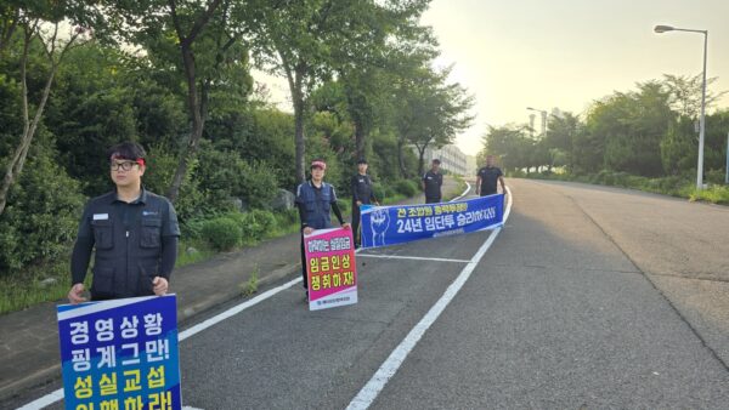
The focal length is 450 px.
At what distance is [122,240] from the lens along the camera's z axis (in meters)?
3.13

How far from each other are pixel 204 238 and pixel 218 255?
1.99 ft

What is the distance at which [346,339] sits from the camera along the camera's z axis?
4750mm

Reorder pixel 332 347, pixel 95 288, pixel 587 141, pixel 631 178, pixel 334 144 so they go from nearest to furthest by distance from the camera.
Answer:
pixel 95 288 < pixel 332 347 < pixel 334 144 < pixel 631 178 < pixel 587 141

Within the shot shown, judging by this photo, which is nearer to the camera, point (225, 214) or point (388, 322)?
point (388, 322)

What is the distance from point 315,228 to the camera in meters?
6.28

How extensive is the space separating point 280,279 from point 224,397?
3.87 metres

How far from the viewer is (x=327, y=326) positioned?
16.9 ft

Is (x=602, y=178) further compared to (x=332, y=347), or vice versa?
(x=602, y=178)

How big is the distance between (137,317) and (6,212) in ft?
15.3

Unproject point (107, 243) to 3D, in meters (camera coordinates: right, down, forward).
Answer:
(-1.76, 0.26, 3.10)

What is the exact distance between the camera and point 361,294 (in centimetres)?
647

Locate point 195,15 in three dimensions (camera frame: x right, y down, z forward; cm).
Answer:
(-292, -328, 782)

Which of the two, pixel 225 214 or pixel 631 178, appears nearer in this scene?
pixel 225 214

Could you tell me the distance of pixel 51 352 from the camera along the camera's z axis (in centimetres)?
425

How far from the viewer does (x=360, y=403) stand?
345 cm

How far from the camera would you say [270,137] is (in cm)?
1530

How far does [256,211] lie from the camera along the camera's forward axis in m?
11.2

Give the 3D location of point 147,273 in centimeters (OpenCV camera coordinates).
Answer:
(-154, 49, 322)

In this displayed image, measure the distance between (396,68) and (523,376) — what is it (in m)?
12.8

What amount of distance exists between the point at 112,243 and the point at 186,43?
567 cm

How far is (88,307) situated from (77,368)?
393 millimetres

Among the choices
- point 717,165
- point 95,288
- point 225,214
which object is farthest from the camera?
point 717,165
